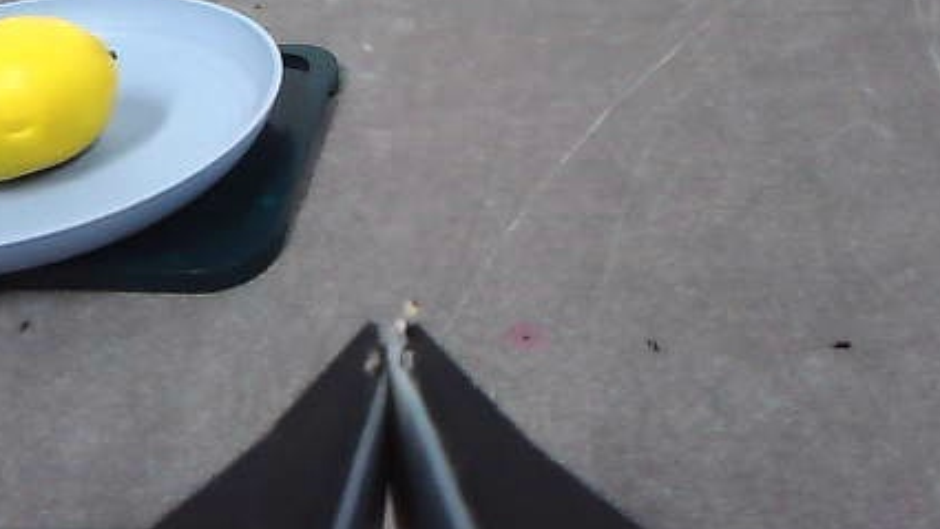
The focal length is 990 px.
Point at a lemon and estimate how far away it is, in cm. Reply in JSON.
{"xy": [7, 98], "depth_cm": 34.0}
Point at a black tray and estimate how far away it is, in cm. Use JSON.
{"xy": [224, 237], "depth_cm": 34.2}
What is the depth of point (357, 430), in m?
0.098
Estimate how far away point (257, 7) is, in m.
0.512
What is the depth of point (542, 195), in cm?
35.9
